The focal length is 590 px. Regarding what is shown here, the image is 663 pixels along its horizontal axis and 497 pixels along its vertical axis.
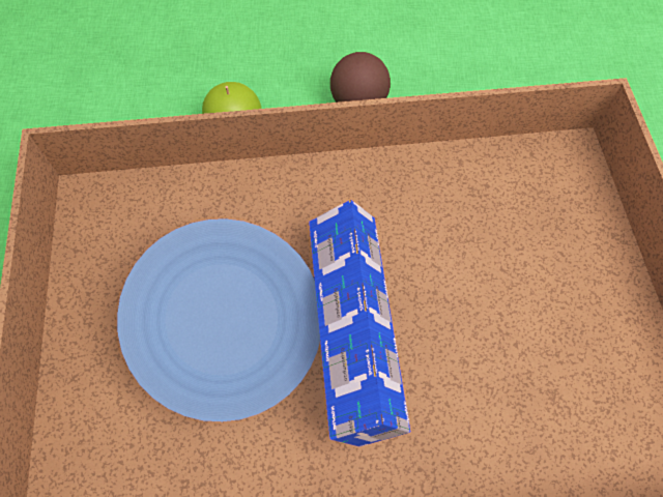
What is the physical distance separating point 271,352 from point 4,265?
0.240m

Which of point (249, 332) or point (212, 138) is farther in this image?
point (212, 138)

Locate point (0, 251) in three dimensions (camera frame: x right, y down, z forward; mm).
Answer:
(-331, 3, 592)

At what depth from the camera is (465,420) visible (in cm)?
52.1

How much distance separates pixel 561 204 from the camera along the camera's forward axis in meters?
0.619

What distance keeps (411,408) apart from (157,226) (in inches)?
12.12

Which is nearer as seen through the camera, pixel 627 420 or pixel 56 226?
pixel 627 420

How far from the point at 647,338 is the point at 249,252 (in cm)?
38.2

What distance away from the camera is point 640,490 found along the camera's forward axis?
49.8 cm

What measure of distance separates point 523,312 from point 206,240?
305 millimetres

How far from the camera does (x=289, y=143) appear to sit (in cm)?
62.4

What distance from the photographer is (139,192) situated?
0.620m

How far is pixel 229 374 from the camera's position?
51.5 centimetres

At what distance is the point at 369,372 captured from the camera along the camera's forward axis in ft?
1.473

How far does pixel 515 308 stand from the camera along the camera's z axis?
568 mm

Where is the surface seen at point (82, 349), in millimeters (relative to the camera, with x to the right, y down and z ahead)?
(-230, 93, 546)

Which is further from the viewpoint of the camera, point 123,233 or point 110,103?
point 110,103
